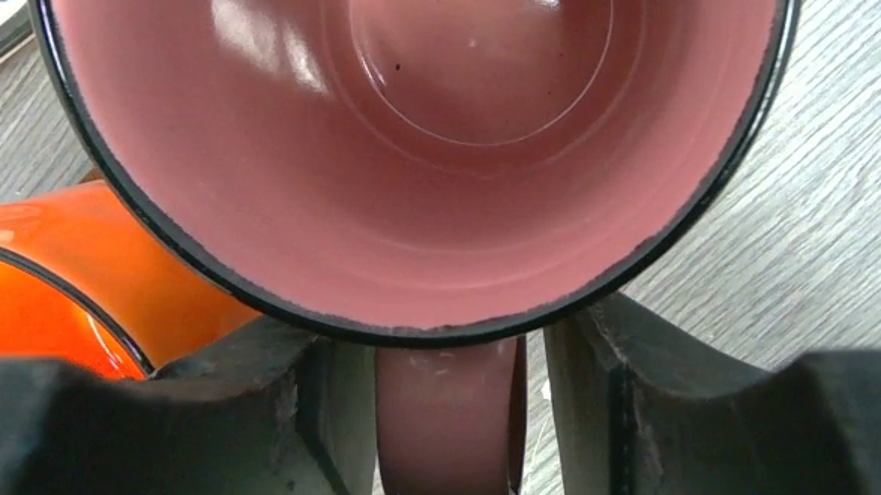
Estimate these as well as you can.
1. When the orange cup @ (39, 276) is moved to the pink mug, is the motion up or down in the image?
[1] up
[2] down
[1] up
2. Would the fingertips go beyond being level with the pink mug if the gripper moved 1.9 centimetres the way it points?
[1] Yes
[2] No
[2] No
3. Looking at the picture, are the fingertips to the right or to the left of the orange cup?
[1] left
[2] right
[2] right
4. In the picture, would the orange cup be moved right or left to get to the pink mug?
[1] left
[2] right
[2] right
